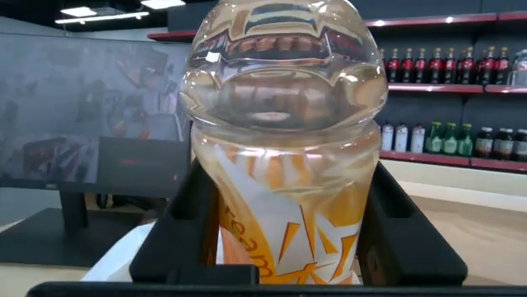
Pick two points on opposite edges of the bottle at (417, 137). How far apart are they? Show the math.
Real size ≈ 17.4 cm
Edges: (416, 153), (419, 124)
Size in the image = √((419 − 416)² + (153 − 124)²) = 29 px
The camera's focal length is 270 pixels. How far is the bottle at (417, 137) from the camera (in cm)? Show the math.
Distance from the camera = focal length × real size ÷ size in the image = 270 × 17.4 ÷ 29 = 162.0 cm
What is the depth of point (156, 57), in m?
0.483
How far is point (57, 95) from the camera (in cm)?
48.9
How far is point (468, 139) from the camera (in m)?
1.486
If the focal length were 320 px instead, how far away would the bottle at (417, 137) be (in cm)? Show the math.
Distance from the camera = focal length × real size ÷ size in the image = 320 × 17.4 ÷ 29 = 192.0 cm
